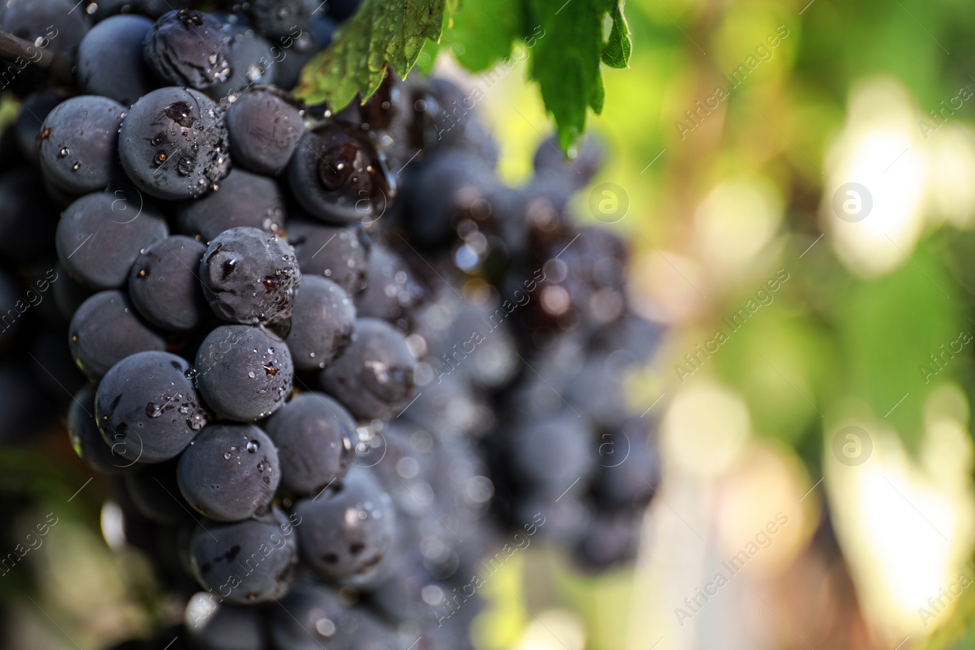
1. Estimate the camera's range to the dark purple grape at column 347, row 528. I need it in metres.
0.11 m.
